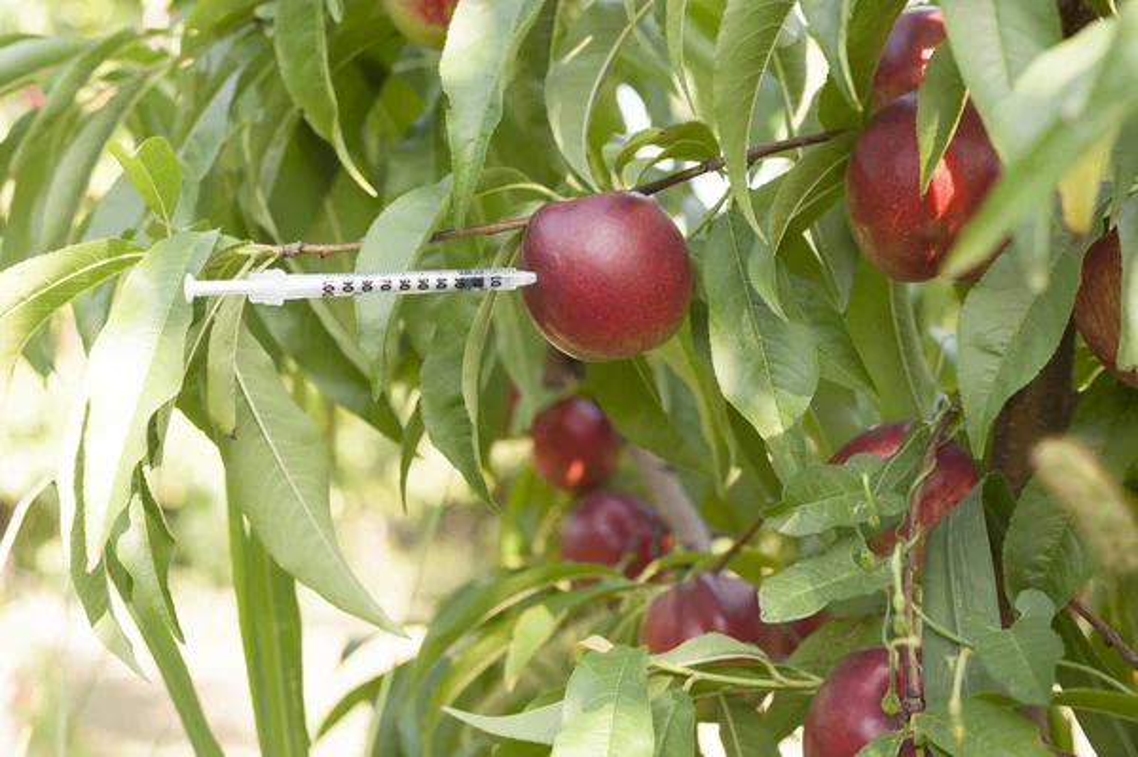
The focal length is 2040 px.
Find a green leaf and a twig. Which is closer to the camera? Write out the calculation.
Green leaf: pixel (133, 376), depth ≈ 66.5 cm
Twig: pixel (659, 181), depth ≈ 76.7 cm
Depths: 66.5 < 76.7
Closer: green leaf
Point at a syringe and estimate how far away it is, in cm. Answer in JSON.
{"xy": [361, 283], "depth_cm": 72.5}
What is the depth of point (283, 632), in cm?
95.1
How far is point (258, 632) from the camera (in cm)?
95.1
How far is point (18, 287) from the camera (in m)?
0.707
